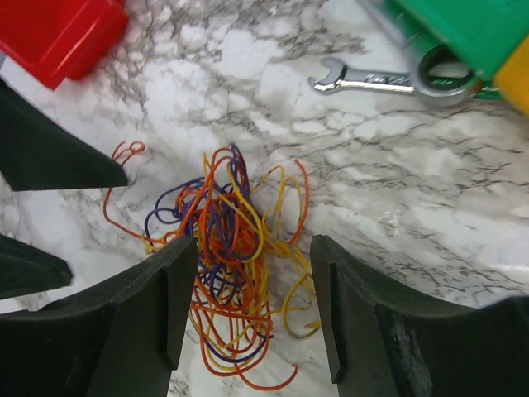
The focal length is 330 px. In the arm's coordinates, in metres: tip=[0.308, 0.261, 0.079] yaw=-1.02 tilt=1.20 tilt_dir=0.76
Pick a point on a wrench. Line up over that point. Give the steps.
Wrench: at (342, 78)
Where the gripper would land: (305, 255)
Gap right in the picture: about 0.035 m
Gap up in the picture: about 0.114 m
Picture right, in the arm's axes = (cos(yaw), sin(yaw)) = (cos(-1.02), sin(-1.02)) = (0.523, -0.852)
Picture up, in the arm's axes = (-sin(yaw), cos(yaw)) = (0.852, 0.523)
Move = gap right * picture right + gap up * picture up = 0.035 * (0.523, -0.852) + 0.114 * (0.852, 0.523) = (0.115, 0.030) m
New position = tip + move = (0.308, 0.261) + (0.115, 0.030) = (0.423, 0.291) m
Distance to move = sqrt(0.115^2 + 0.030^2) = 0.119 m
Lined up before moving (within 0.02 m)? 0.119 >= 0.02, so no
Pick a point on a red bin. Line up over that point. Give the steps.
Red bin: at (39, 40)
Where the gripper would land: (305, 255)
Gap right in the picture: about -0.295 m
Gap up in the picture: about 0.259 m
Picture right, in the arm's axes = (cos(yaw), sin(yaw)) = (cos(-1.02), sin(-1.02)) = (0.523, -0.852)
Picture up, in the arm's axes = (-sin(yaw), cos(yaw)) = (0.852, 0.523)
Move = gap right * picture right + gap up * picture up = -0.295 * (0.523, -0.852) + 0.259 * (0.852, 0.523) = (0.066, 0.387) m
New position = tip + move = (0.308, 0.261) + (0.066, 0.387) = (0.374, 0.648) m
Distance to move = sqrt(0.066^2 + 0.387^2) = 0.393 m
Lined up before moving (within 0.02 m)? 0.393 >= 0.02, so no
